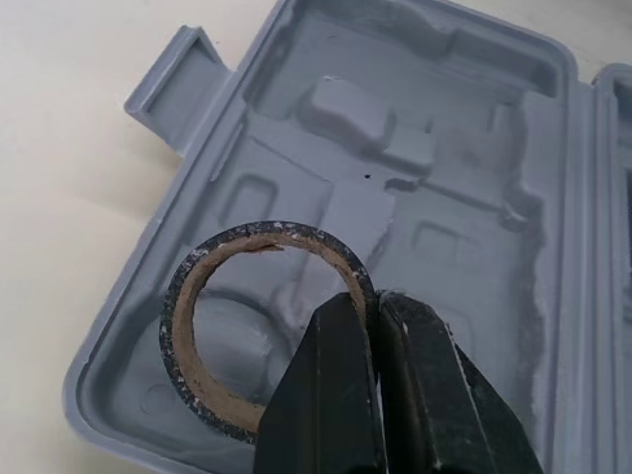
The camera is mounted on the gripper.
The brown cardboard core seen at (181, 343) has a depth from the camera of 4 inches.
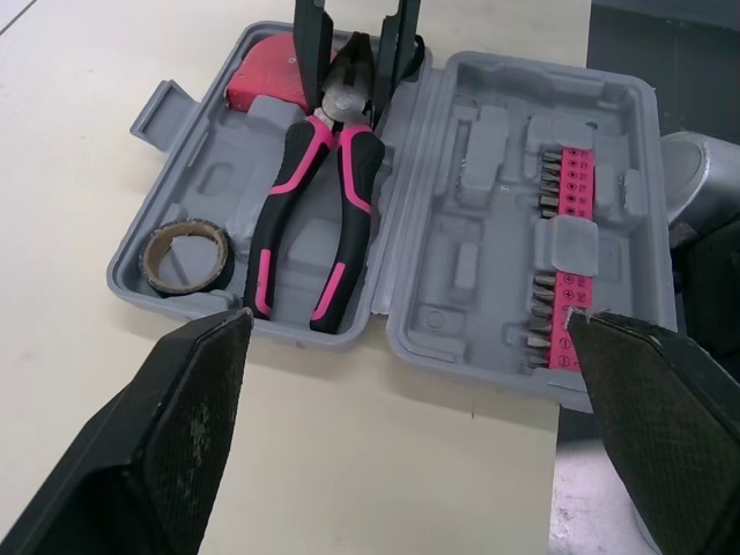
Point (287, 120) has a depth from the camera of 10 inches.
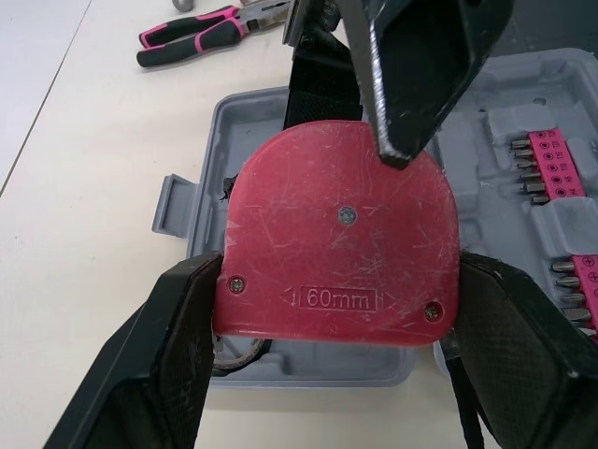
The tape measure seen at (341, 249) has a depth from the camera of 3 inches.
